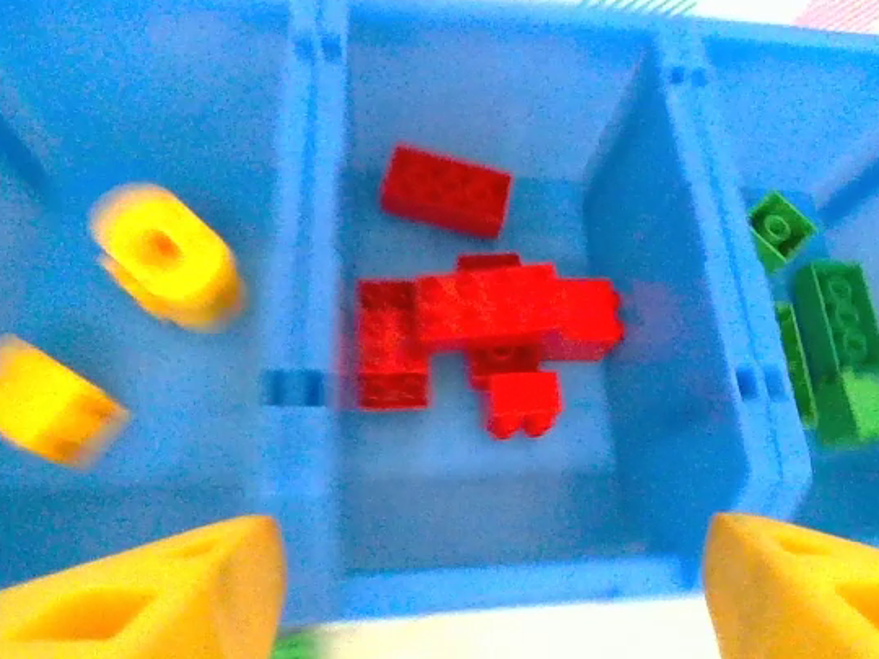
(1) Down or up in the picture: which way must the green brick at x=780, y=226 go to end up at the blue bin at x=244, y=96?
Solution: Up.
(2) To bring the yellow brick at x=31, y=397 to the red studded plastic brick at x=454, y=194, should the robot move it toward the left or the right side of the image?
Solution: Right.
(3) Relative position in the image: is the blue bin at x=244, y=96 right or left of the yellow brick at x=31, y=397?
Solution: Right.
